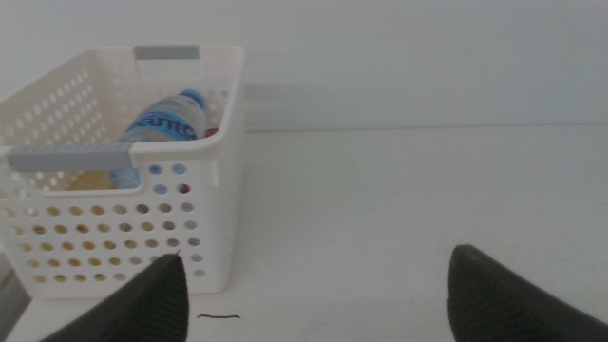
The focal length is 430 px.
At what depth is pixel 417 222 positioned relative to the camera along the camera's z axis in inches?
16.97

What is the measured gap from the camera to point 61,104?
1.374 ft

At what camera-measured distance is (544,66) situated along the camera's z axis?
1.995ft

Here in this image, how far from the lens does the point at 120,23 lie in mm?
555

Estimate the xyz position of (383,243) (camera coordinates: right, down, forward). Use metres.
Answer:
(0.070, 0.067, 0.404)

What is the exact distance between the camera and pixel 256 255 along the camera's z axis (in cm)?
39.5

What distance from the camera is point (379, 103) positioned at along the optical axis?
62.7 centimetres

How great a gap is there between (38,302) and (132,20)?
364 millimetres

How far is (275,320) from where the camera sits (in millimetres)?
328

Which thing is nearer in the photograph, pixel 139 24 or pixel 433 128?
pixel 139 24

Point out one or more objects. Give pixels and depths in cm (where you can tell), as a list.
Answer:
- water bottle [166,118]
- dustbin [204,203]: 29.9 cm

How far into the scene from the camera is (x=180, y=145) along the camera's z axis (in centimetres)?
26.7

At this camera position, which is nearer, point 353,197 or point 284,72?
point 353,197

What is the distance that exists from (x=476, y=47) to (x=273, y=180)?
0.34m

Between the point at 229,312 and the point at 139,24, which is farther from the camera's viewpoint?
the point at 139,24

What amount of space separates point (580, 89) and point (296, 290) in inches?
21.10

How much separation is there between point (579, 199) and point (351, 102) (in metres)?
0.31

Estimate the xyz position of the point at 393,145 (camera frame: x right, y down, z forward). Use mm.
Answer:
(115, -36, 579)
